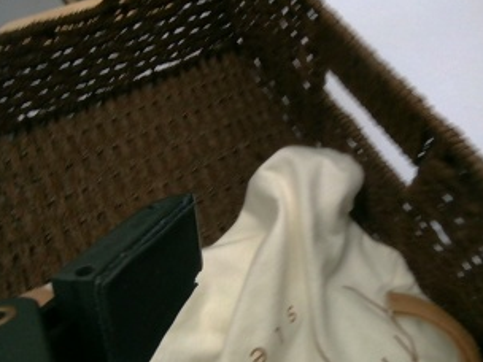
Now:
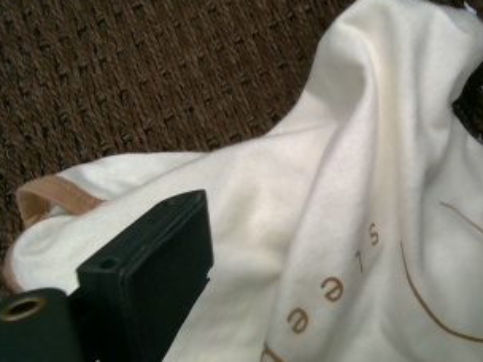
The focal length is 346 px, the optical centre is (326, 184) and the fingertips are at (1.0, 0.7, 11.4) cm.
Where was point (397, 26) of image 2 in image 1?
[299, 171]
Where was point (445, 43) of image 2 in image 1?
[331, 180]
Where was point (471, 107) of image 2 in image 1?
[364, 213]
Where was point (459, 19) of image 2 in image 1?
[341, 163]
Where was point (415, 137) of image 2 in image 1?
[313, 244]
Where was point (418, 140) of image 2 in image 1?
[316, 245]
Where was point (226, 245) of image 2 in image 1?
[183, 332]
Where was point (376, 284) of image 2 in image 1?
[296, 353]
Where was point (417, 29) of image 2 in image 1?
[311, 172]
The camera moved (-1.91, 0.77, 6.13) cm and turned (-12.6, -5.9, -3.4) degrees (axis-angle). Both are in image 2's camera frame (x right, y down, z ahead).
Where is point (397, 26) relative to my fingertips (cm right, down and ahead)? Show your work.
In image 1: (299, 171)
Lens distortion: small
Corrected for the turn = (299, 171) rotated by (12.6, 5.9, 3.4) degrees = (338, 92)
Parallax in y = 92 - 26 = 66 px
Pixels from centre = 92 - 184 = -92 px
Depth = (focal length × move down - pixels from centre × move ahead) / parallax = (346 × 0.77 - (-92) × 6.13) / 66 = (266.42 - (-563.96)) / 66 = 830.38 / 66 = 12.6 cm
Right of the camera = (x - centre x) × depth / focal length = (397 - 326) × 12.6 / 346 = 2.6 cm
Down from the camera = (y - centre y) × depth / focal length = (26 - 184) × 12.6 / 346 = -5.8 cm
From the fingertips = (right, down, depth) - fingertips = (2.6, -5.8, 12.6) - (1.0, 0.7, 11.4) = (1.6, -6.5, 1.2) cm
Between the fingers? no
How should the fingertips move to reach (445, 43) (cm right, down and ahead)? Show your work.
In image 1: (331, 180)
Lens distortion: small
Corrected for the turn = (331, 180) rotated by (12.6, 5.9, 3.4) degrees = (370, 104)
Parallax in x = 370 - 445 = -75 px
Pixels from centre = 370 - 326 = 44 px
Depth = (focal length × move right - pixels from centre × move ahead) / parallax = (346 × (-1.91) - 44 × 6.13) / (-75) = (-660.86 - 269.72) / (-75) = -930.58 / (-75) = 12.4 cm
Right of the camera = (x - centre x) × depth / focal length = (445 - 326) × 12.4 / 346 = 4.3 cm
Down from the camera = (y - centre y) × depth / focal length = (43 - 184) × 12.4 / 346 = -5.1 cm
From the fingertips = (right, down, depth) - fingertips = (4.3, -5.1, 12.4) - (1.0, 0.7, 11.4) = (3.3, -5.8, 1.0) cm
Between the fingers? no
